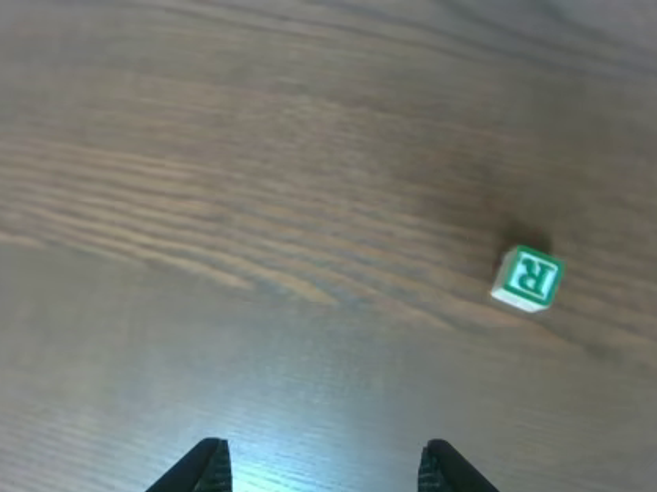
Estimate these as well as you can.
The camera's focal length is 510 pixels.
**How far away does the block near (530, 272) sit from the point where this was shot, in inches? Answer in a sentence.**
From the viewpoint of this photo, the block near (530, 272) is 12.0 in away.

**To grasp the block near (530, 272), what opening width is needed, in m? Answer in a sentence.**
In reality, the block near (530, 272) is 0.034 m wide.

